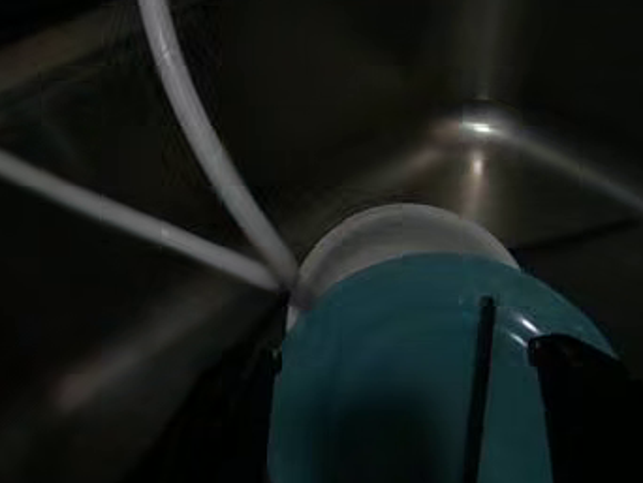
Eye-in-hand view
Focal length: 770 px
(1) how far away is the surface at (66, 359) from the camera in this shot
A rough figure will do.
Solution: ~45 cm
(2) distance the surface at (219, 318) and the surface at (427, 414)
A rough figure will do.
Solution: ~17 cm
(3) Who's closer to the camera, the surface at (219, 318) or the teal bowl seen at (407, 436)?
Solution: the teal bowl seen at (407, 436)
